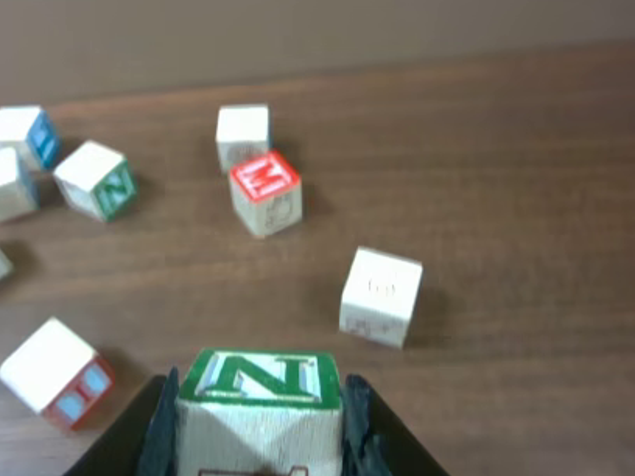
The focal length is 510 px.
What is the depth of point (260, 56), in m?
0.380
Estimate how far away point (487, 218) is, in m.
0.285
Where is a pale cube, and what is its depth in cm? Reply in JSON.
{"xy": [383, 277], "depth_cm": 22.9}
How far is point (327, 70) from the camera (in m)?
0.391
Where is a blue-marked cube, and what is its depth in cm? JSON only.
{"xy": [21, 128], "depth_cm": 32.1}
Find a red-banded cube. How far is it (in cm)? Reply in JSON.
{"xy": [266, 185], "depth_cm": 27.3}
